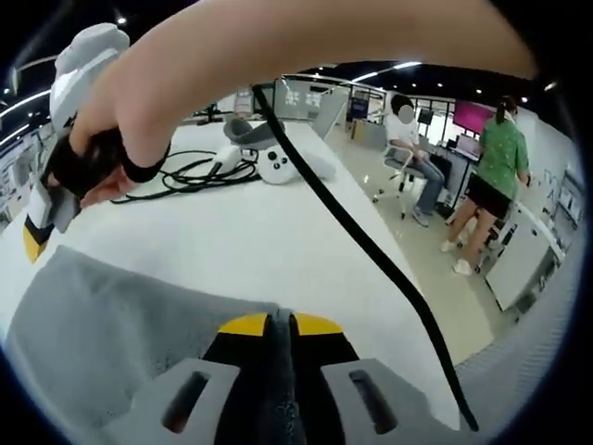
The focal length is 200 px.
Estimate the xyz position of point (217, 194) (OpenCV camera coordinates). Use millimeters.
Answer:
(-105, -46, 272)

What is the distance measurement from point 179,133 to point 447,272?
2175mm

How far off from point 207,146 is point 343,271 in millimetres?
565

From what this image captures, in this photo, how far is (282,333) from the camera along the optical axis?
11.1 centimetres

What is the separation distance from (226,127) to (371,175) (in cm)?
275.2

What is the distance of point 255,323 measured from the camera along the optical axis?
9.5cm

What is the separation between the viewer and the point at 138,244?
16.8 cm

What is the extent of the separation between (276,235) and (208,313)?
0.352ft

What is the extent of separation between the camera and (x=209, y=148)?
508mm

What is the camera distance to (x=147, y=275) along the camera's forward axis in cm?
13.8

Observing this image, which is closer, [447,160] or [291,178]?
[291,178]

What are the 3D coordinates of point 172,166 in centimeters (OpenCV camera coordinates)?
(-26.4, -13.5, 37.7)

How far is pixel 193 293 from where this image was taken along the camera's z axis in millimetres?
133

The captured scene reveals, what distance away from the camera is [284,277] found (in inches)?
6.22

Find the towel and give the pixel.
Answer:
(111, 334)

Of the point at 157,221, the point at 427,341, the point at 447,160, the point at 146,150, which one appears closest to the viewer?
the point at 146,150

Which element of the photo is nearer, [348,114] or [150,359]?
[150,359]

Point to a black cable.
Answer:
[379,257]

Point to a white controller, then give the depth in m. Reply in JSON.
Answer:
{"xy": [278, 165], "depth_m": 0.304}

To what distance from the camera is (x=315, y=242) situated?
199mm
